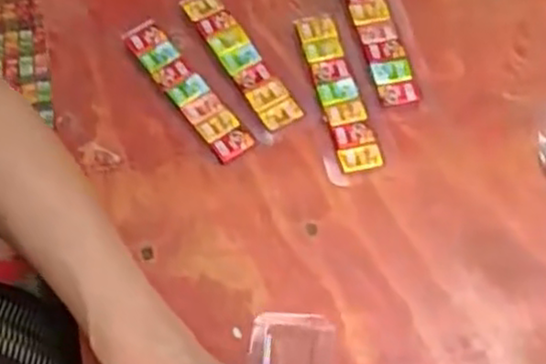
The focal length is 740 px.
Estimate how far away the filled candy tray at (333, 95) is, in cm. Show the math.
Opposite edges: (313, 16), (364, 172)
True span ~ 10.8 cm
Span in pixels = sqrt((364 - 313)**2 + (172 - 16)**2) = 164 px
Distance = focal length * true span / span in pixels = 740 * 10.8 / 164 = 48.7 cm
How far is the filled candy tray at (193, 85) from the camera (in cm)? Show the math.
Opposite edges: (135, 27), (242, 155)
True span ~ 11.0 cm
Span in pixels = sqrt((242 - 135)**2 + (155 - 27)**2) = 167 px
Distance = focal length * true span / span in pixels = 740 * 11.0 / 167 = 48.7 cm
